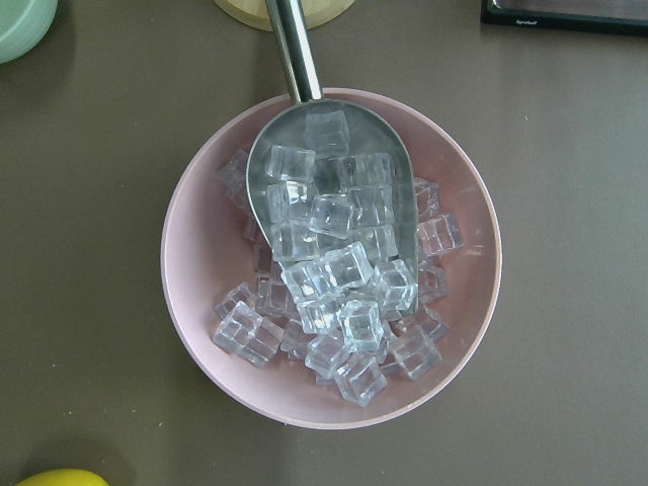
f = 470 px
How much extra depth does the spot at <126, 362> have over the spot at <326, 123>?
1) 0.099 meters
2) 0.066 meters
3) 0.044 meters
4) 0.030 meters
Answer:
1
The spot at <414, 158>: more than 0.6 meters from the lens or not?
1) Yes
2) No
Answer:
2
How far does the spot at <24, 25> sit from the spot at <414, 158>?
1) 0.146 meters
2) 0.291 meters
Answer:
2
